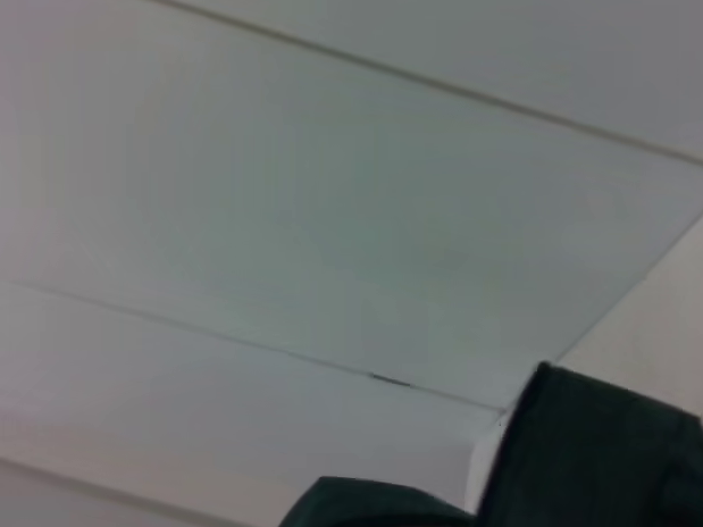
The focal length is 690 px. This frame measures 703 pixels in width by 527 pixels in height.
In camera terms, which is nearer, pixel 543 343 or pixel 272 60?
pixel 272 60

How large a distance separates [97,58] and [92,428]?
2.237ft

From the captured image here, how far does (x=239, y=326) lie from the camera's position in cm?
66.6

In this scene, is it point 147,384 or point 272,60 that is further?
point 147,384

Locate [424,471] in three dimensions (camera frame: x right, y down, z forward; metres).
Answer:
(0.092, 0.263, 0.870)

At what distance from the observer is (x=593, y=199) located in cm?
44.9

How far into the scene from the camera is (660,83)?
0.373 m

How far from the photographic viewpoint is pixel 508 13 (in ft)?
1.176

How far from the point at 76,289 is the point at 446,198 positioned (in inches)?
15.33

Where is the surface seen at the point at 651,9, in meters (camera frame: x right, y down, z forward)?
(0.149, -0.126, 0.342)

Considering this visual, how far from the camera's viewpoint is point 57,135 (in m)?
0.502

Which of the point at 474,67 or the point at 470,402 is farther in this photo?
the point at 470,402

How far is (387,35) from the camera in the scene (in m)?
0.383

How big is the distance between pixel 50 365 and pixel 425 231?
53.7 cm

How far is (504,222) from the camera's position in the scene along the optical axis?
19.02 inches

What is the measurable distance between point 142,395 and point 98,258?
28.3 cm

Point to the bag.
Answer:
(605, 456)

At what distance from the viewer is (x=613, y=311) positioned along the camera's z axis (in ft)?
1.751
